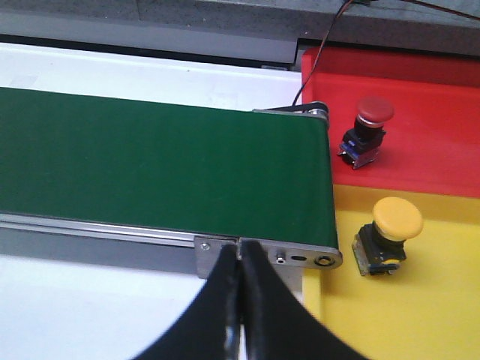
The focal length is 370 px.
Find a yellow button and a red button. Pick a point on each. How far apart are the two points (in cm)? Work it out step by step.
Yellow button: at (397, 217), depth: about 28.7 cm
Red button: at (376, 109), depth: about 36.9 cm
Gap across the image: about 9.9 cm
Depth gap = 36.9 - 28.7 = 8.2 cm
Distance = sqrt(gap across the image^2 + depth gap^2) = sqrt(9.9^2 + 8.2^2) = 12.9 cm
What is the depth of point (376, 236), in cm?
30.6
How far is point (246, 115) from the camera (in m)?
0.37
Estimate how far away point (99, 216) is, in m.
0.29
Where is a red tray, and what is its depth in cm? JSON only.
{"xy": [429, 154], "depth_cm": 43.7}
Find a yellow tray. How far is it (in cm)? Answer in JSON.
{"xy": [415, 313], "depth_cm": 31.4}
